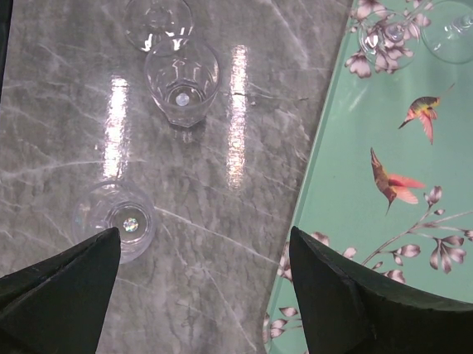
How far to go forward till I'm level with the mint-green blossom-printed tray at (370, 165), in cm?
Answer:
16.0 cm
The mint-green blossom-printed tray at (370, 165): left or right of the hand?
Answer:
right
